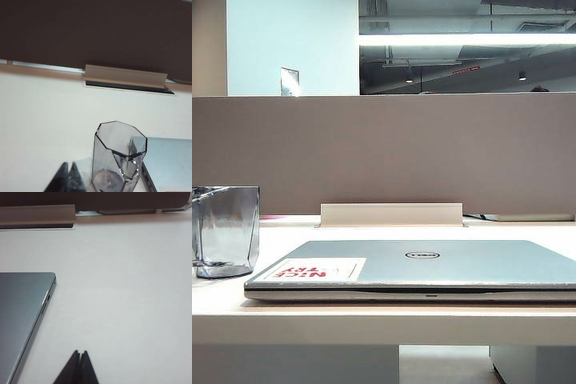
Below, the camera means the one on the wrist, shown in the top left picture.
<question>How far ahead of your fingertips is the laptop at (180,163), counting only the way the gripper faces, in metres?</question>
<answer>0.189</answer>
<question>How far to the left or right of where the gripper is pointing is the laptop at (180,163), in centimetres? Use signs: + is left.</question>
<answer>-19.2</answer>
